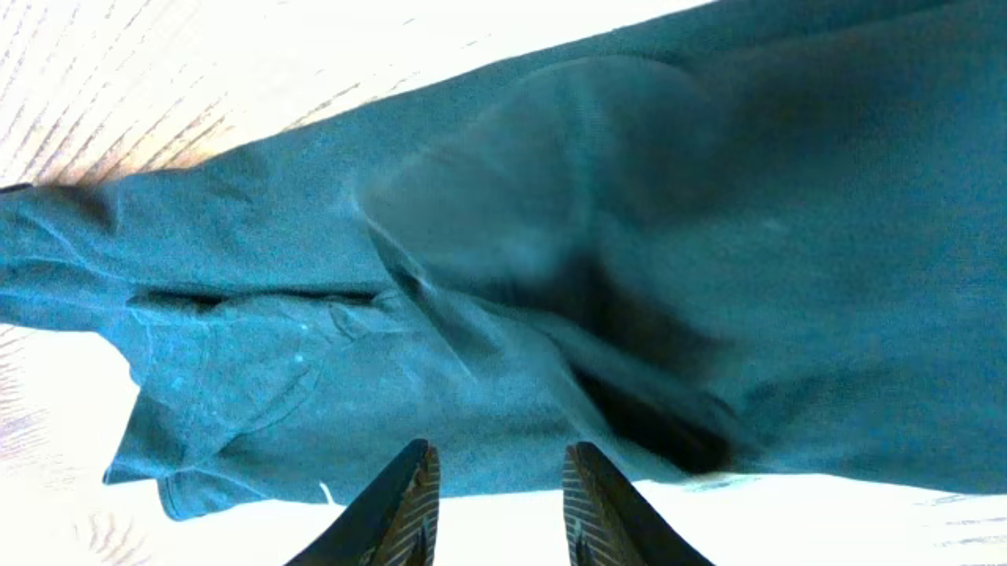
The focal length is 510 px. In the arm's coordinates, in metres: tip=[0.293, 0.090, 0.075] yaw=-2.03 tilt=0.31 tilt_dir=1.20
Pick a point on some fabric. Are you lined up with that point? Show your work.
Fabric: at (638, 244)
Spot straight below the gripper: (570, 296)
Offset right in the picture: about 0.018 m
Offset up in the picture: about 0.019 m
Picture right, in the arm's axes = (cos(yaw), sin(yaw)) = (cos(-2.03), sin(-2.03)) = (-0.443, -0.896)
Picture up, in the arm's axes = (-sin(yaw), cos(yaw)) = (0.896, -0.443)
Move = offset right * picture right + offset up * picture up = 0.018 * (-0.443, -0.896) + 0.019 * (0.896, -0.443) = (0.009, -0.025) m
New position = tip + move = (0.293, 0.090) + (0.009, -0.025) = (0.302, 0.065) m
Length of the move = sqrt(0.009^2 + (-0.025)^2) = 0.027 m
Lined up (within 0.02 m)? 0.027 >= 0.02, so no
